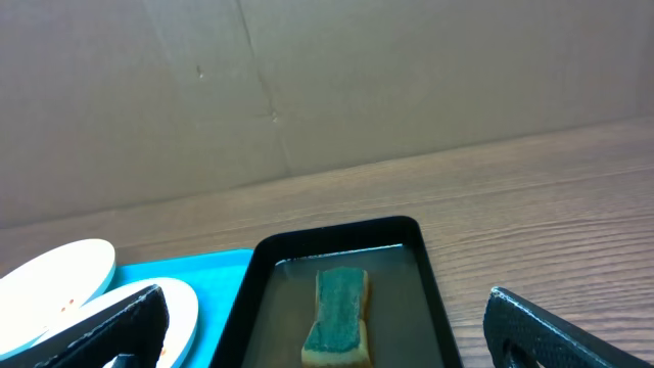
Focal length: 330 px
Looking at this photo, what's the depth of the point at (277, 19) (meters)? 0.526 m
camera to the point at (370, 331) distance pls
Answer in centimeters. 29.4 cm
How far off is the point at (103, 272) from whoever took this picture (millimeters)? 439 mm
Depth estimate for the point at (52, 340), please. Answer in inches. 2.5 in
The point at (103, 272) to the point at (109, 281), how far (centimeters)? 3.0 cm
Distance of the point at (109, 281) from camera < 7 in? no
